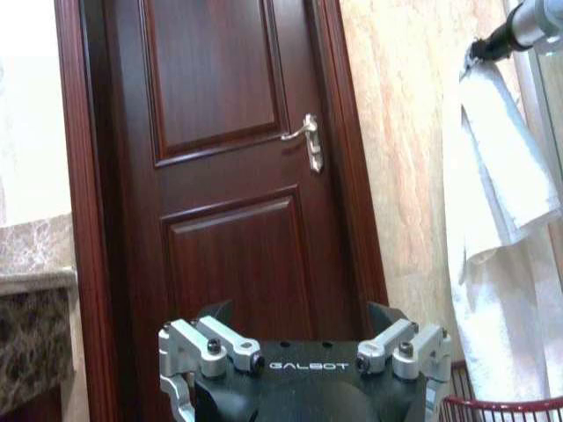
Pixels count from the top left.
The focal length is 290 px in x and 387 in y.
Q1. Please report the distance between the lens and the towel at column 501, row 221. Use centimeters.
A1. ~62.7 cm

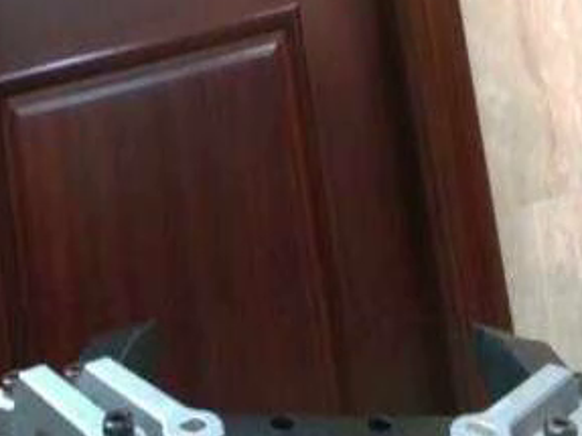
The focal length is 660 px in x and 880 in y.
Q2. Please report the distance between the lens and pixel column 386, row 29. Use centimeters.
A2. ~88.1 cm

